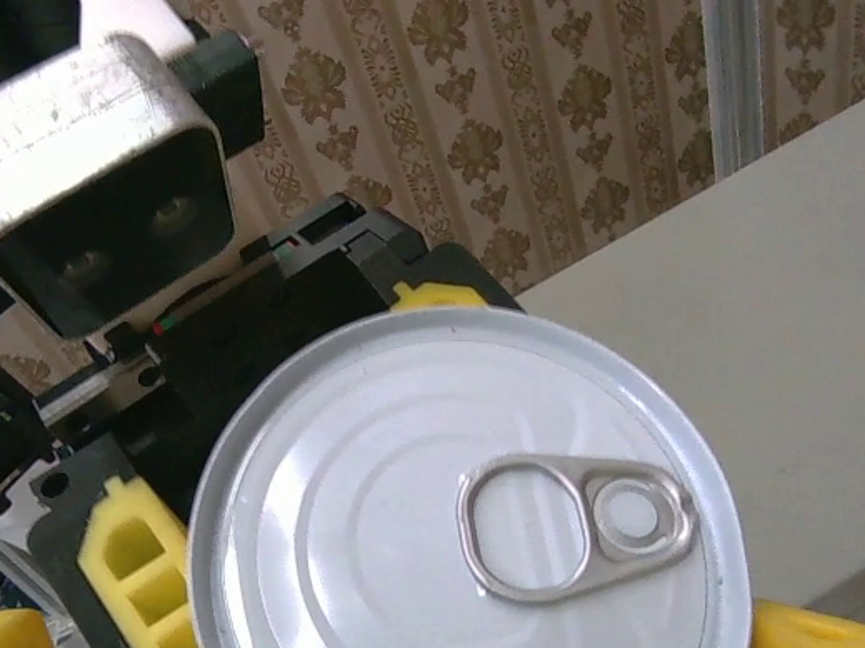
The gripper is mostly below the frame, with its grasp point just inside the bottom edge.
Does the lid at <474, 557> appear on the right-hand side relative to the gripper? -> Yes.
In the camera's picture, would you move the gripper up or down to point at the lid at <474, 557>? -> Up.
